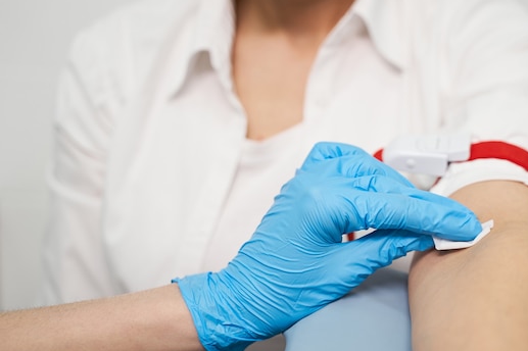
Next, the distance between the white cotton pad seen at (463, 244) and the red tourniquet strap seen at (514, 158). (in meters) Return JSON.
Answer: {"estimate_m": 0.080}
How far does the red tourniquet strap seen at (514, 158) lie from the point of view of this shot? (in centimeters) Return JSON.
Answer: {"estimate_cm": 70.0}
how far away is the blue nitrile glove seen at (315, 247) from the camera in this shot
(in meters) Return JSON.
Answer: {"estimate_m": 0.671}
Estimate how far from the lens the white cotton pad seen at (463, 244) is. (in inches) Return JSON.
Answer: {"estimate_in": 25.7}
